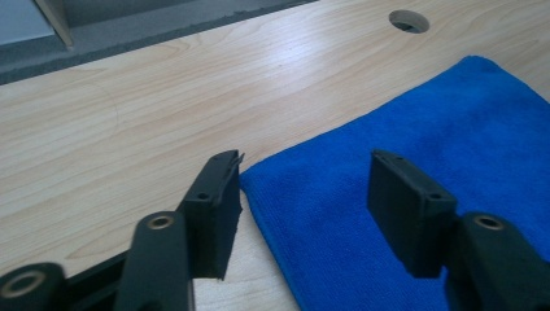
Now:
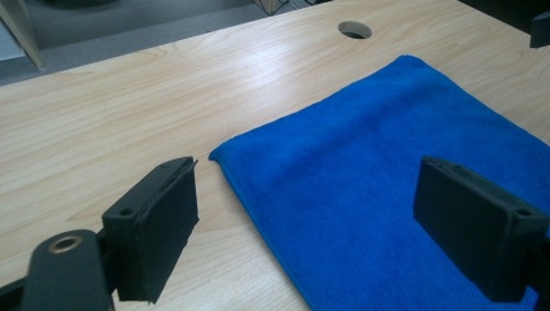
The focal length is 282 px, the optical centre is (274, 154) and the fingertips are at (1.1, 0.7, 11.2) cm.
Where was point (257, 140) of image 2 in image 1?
[292, 165]
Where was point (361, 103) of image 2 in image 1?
[418, 117]
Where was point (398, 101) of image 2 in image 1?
[466, 117]
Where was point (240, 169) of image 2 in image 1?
[271, 205]
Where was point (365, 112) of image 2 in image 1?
[424, 130]
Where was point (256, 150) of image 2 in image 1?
[290, 180]
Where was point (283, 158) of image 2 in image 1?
[323, 191]
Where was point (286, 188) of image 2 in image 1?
[325, 230]
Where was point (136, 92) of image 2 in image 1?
[153, 95]
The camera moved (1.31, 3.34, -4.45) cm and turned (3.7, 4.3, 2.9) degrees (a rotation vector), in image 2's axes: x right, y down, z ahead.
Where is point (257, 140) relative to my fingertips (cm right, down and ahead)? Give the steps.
In image 1: (292, 165)
Lens distortion: small
Without the rotation = (292, 165) rotated by (-3.7, -4.3, -2.9) degrees = (272, 183)
Parallax in y = 183 - 140 = 43 px
Pixels from centre = 183 - 154 = 29 px
Depth = (focal length * move down - pixels from centre * move ahead) / parallax = (282 * 3.34 - 29 * (-4.45)) / 43 = (941.88 - (-129.05)) / 43 = 1070.93 / 43 = 24.9 cm
Right of the camera = (x - centre x) * depth / focal length = (257 - 274) * 24.9 / 282 = -1.5 cm
Down from the camera = (y - centre y) * depth / focal length = (140 - 154) * 24.9 / 282 = -1.2 cm
From the fingertips = (right, down, depth) - fingertips = (-1.5, -1.2, 24.9) - (1.1, 0.7, 11.2) = (-2.6, -1.9, 13.7) cm
If I closed now, would that point be between the fingertips? no
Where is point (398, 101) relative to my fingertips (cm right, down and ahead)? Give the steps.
In image 1: (466, 117)
Lens distortion: small
Without the rotation = (466, 117) rotated by (-3.7, -4.3, -2.9) degrees = (434, 128)
Parallax in x = 434 - 398 = 36 px
Pixels from centre = 434 - 274 = 160 px
Depth = (focal length * move right - pixels from centre * move ahead) / parallax = (282 * 1.31 - 160 * (-4.45)) / 36 = (369.42 - (-712)) / 36 = 1081.42 / 36 = 30.0 cm
Right of the camera ≈ 13.4 cm
Down from the camera ≈ -5.7 cm
From the fingertips = (right, down, depth) - fingertips = (13.4, -5.7, 30.0) - (1.1, 0.7, 11.2) = (12.3, -6.4, 18.8) cm
If I closed now, would that point be between the fingertips? no
